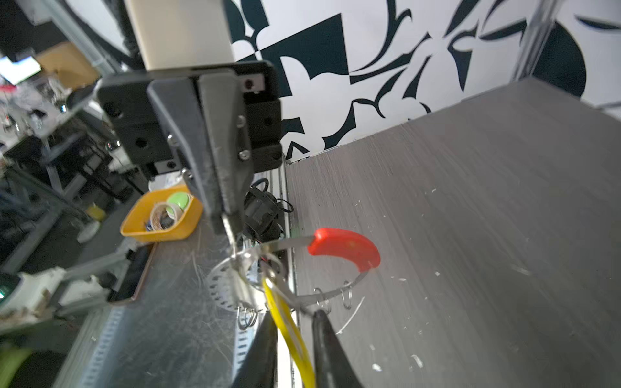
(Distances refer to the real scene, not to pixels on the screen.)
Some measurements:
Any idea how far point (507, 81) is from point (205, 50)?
Estimated: 90.1 centimetres.
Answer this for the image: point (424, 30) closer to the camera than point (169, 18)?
No.
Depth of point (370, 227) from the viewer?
Roughly 47.4 centimetres.
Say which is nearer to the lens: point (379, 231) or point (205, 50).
Point (205, 50) is closer to the camera.
